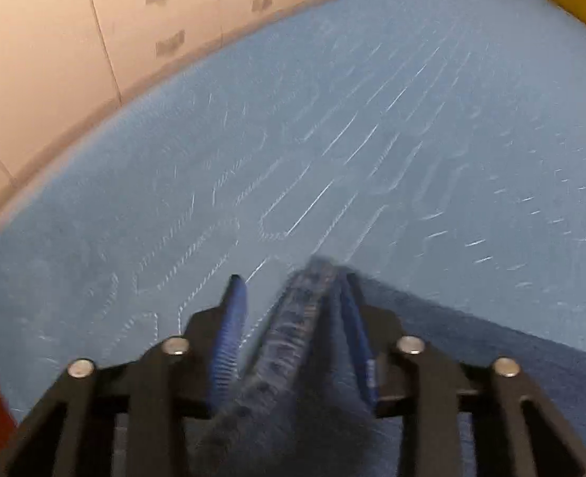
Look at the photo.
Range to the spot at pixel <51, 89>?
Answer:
30.4 inches
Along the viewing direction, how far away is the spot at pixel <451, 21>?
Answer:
14.9 inches
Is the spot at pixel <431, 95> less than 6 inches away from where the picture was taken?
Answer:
no
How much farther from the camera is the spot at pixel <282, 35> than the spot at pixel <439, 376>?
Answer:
9.6 inches
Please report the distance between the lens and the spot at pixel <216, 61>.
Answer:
11.1 inches
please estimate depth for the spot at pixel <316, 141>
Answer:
9.2 inches
